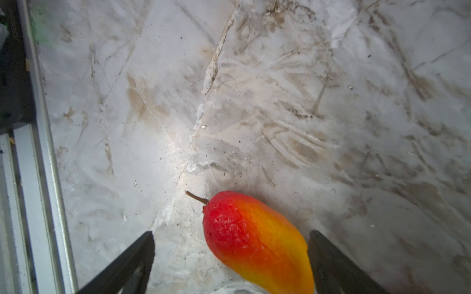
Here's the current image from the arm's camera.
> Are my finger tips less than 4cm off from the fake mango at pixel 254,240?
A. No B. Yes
B
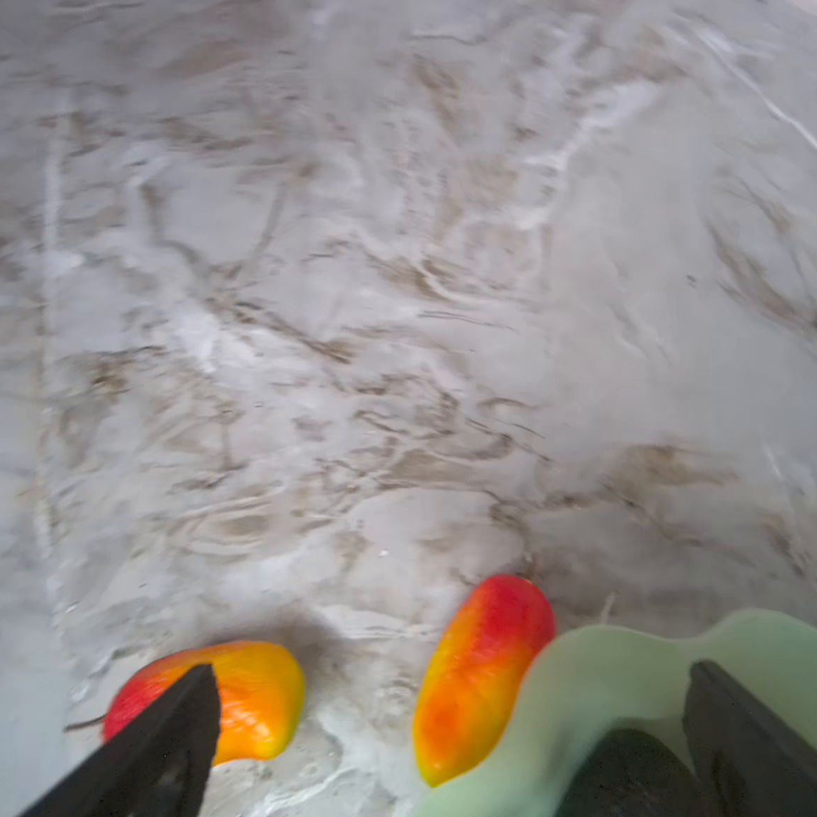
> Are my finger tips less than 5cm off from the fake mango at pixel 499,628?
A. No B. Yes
A
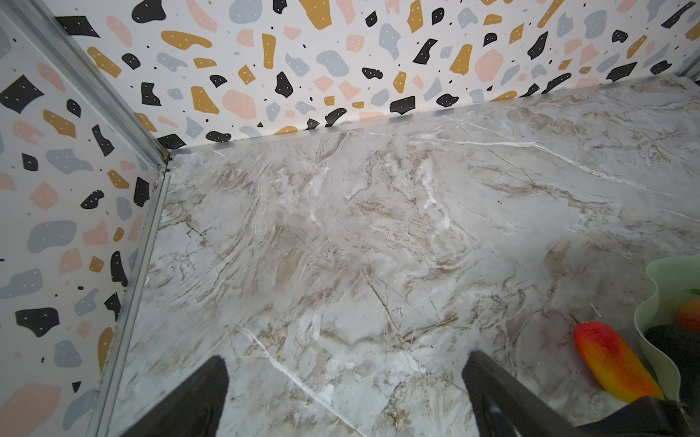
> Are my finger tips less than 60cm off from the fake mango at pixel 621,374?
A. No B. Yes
B
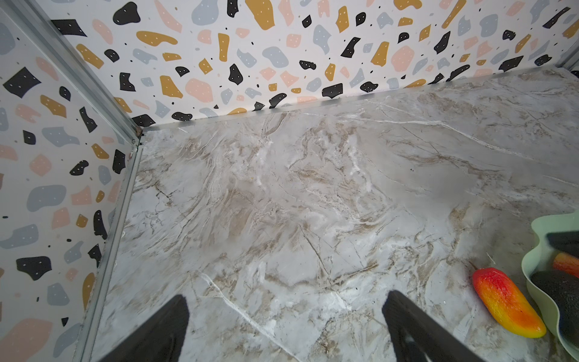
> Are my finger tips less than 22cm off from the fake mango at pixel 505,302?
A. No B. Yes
A
